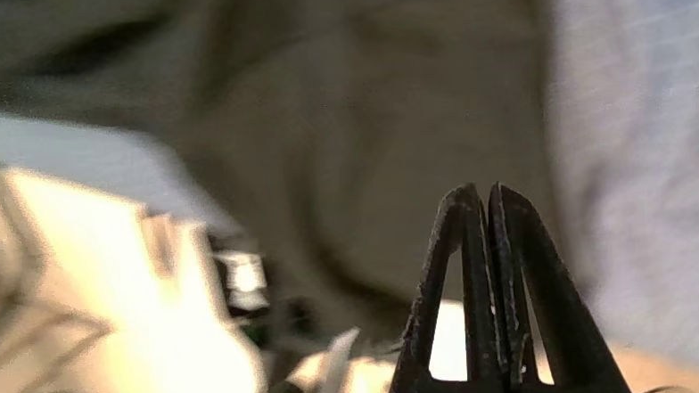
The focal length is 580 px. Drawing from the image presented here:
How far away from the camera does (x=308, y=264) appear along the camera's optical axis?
288mm

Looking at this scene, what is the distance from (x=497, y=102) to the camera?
0.621 feet

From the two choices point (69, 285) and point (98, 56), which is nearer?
point (98, 56)

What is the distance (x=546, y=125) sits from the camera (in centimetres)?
18.6

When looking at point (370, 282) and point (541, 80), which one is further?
point (370, 282)

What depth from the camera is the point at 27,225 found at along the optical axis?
152.9cm

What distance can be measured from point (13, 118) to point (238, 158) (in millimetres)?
150

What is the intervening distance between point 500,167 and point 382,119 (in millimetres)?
47

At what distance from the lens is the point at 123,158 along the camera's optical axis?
31.4 cm

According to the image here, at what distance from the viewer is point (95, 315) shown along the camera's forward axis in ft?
5.19

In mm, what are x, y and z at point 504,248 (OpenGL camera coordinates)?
(27, -9, -98)

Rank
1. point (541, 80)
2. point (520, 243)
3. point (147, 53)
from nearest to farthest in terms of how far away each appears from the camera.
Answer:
point (520, 243) < point (541, 80) < point (147, 53)

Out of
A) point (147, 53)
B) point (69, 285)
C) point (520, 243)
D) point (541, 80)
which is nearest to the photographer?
point (520, 243)

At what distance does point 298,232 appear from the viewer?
275 millimetres

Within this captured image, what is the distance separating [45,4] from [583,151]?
0.22 m

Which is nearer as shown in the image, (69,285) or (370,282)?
(370,282)

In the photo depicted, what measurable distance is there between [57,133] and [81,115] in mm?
46

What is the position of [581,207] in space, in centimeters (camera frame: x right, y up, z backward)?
(9.0, -0.4, -21.2)

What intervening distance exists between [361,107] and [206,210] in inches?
4.77

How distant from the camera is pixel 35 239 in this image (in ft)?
5.07

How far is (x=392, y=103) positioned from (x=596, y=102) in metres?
0.07

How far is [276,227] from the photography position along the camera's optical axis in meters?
0.28

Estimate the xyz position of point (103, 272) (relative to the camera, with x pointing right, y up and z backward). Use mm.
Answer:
(-582, -185, -1471)
